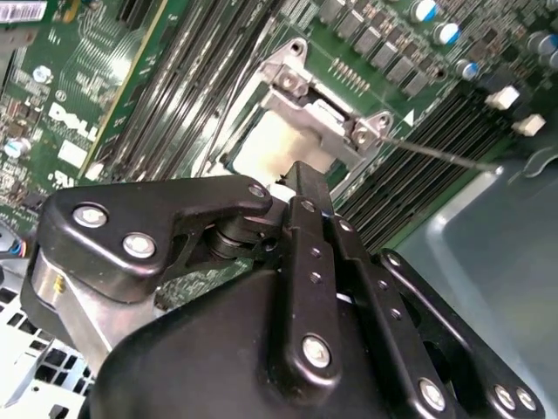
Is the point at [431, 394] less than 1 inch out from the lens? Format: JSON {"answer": false}
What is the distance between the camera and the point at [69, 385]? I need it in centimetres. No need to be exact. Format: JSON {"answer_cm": 23}
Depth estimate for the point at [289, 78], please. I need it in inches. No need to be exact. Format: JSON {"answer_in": 6}
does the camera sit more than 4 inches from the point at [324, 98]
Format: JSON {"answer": true}
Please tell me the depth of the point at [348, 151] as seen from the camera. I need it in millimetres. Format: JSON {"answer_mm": 171}
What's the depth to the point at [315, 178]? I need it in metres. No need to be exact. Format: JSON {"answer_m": 0.15}
